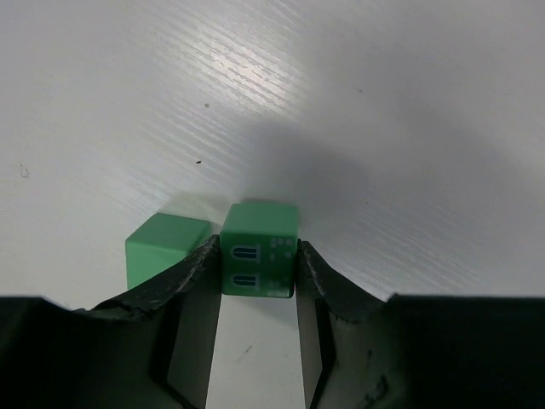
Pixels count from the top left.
how much do we shift the wrist sideways to center the fingers on the green block at x=167, y=238
A rough figure will do. Left 4cm
